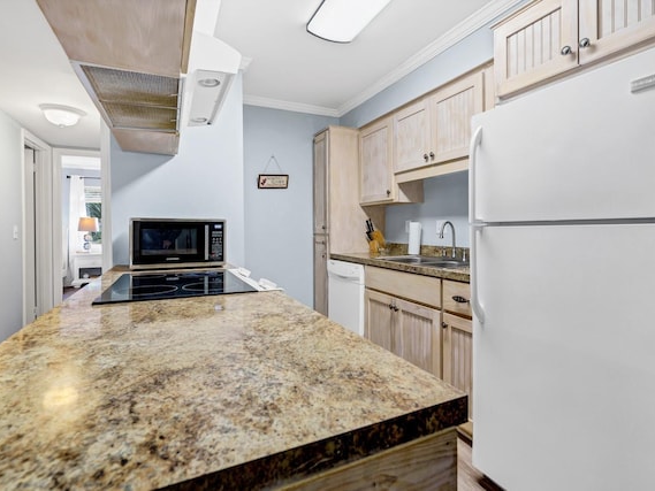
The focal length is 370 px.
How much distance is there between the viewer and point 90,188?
8160 millimetres

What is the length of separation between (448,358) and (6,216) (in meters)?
4.16

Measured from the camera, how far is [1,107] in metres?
3.43

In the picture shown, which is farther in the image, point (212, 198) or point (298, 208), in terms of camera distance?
point (298, 208)

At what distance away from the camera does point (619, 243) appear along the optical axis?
39.8 inches

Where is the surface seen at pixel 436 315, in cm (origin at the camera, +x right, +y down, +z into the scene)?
(60, 39, 203)

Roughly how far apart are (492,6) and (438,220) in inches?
55.8

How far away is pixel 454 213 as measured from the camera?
107 inches

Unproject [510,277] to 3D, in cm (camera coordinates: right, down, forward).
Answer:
(67, 12, 133)

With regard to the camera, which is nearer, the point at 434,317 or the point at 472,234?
the point at 472,234

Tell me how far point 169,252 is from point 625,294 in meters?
2.14

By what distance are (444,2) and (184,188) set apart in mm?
1987

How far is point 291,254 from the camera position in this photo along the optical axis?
3.81 metres

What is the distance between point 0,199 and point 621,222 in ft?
15.0

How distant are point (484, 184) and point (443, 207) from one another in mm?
1423

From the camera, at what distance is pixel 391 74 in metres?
3.11

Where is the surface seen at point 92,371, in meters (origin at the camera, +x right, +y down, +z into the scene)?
(-0.36, 0.20, 0.60)

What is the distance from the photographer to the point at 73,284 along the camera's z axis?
24.7ft

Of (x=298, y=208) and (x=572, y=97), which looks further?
(x=298, y=208)

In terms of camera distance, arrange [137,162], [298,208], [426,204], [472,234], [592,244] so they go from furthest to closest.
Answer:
[298,208], [426,204], [137,162], [472,234], [592,244]

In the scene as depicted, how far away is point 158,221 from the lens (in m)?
2.20

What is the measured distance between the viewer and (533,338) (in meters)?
1.25

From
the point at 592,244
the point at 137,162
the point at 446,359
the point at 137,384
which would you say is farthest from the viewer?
the point at 137,162
